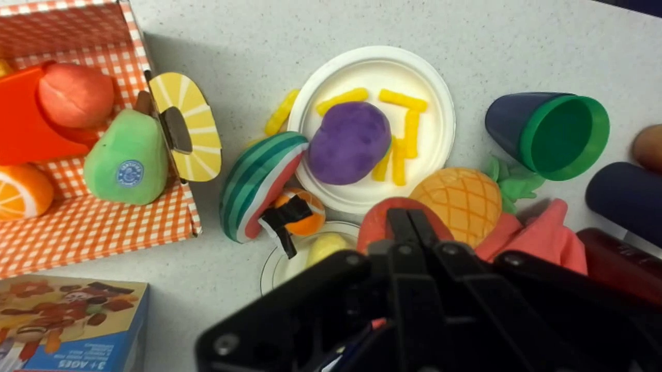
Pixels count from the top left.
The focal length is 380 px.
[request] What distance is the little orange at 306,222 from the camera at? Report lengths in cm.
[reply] ~36.7 centimetres
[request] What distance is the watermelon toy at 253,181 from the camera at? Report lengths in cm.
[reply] ~33.4 centimetres
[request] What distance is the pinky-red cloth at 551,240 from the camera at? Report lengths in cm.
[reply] ~43.3 centimetres
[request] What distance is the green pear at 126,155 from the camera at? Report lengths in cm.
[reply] ~30.3 centimetres
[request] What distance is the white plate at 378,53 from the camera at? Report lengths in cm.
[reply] ~35.2 centimetres
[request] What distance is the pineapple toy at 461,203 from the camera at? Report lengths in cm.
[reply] ~35.7 centimetres
